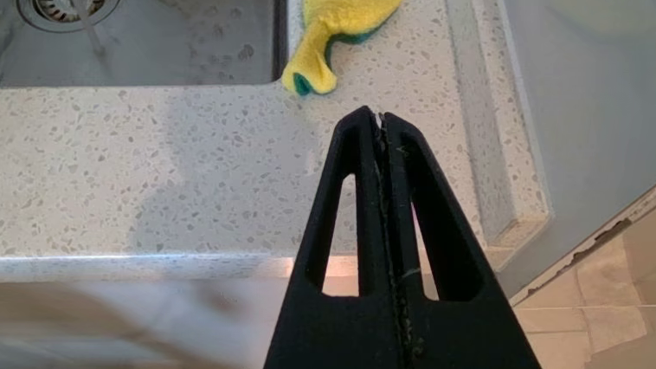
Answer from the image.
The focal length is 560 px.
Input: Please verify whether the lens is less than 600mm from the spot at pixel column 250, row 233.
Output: yes
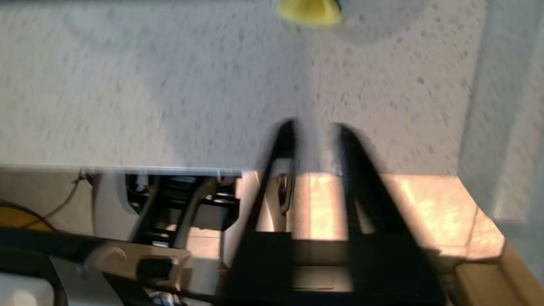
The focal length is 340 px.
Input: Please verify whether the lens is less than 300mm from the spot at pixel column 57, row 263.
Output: no
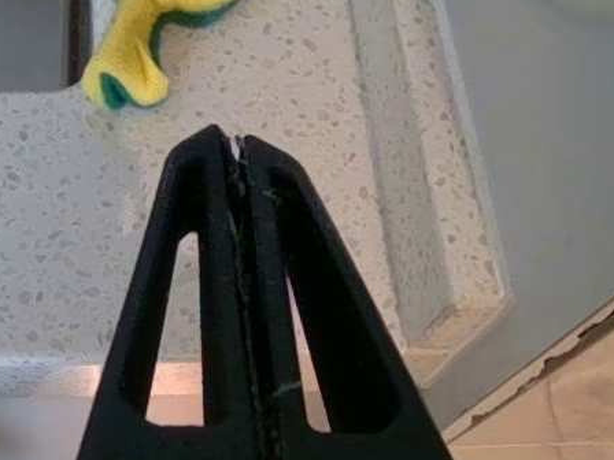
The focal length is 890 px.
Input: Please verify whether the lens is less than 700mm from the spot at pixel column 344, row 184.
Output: yes
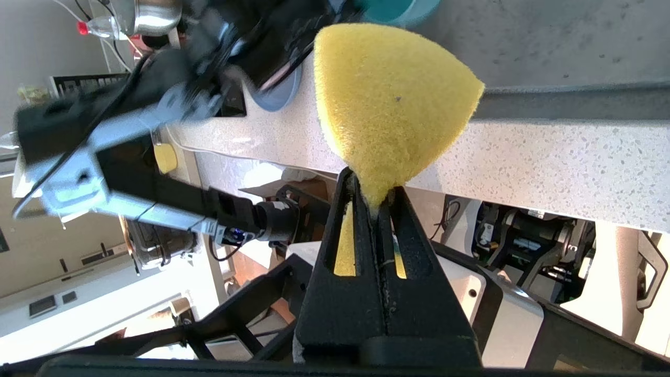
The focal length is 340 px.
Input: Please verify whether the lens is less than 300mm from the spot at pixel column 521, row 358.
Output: no
